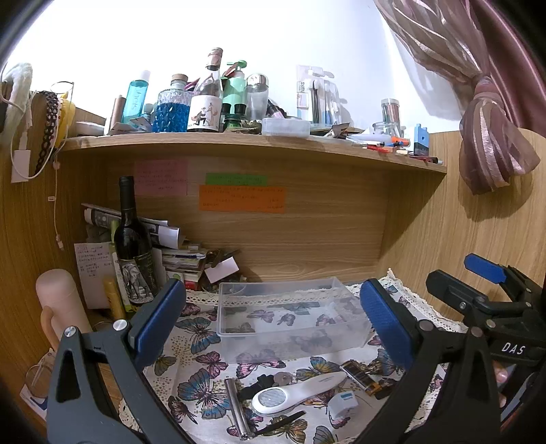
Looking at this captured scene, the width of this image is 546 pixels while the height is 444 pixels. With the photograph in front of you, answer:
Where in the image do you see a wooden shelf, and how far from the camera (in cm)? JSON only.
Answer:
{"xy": [239, 143], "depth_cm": 26.1}

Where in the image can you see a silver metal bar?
[235, 406]

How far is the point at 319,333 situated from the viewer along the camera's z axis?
287mm

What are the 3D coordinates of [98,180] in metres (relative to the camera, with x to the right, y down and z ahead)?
(-0.416, -0.096, 0.363)

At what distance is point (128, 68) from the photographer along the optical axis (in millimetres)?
363

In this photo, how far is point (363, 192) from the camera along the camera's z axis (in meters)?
0.544

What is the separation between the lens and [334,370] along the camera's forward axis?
0.265m

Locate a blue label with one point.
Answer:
[343,403]

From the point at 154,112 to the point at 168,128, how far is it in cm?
4.8

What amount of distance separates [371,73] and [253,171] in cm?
50.2

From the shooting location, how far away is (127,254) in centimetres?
28.1

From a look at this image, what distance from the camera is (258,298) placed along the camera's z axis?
1.469 ft

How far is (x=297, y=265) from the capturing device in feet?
1.822

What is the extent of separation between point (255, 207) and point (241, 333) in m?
0.307

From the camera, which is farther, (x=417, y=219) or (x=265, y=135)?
(x=417, y=219)

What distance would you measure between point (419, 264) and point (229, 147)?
497 millimetres

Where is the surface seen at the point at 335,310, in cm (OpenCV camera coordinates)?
(14.7, 20.8, 44.2)

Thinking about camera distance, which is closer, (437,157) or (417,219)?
(437,157)

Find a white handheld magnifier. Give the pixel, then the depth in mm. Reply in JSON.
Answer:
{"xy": [296, 390], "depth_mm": 206}

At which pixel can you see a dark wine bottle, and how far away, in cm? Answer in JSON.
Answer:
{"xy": [131, 246], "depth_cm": 28.7}

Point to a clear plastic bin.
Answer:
[290, 321]

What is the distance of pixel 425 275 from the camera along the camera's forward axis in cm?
39.6

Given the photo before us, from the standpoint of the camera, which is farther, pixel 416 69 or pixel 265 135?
pixel 416 69
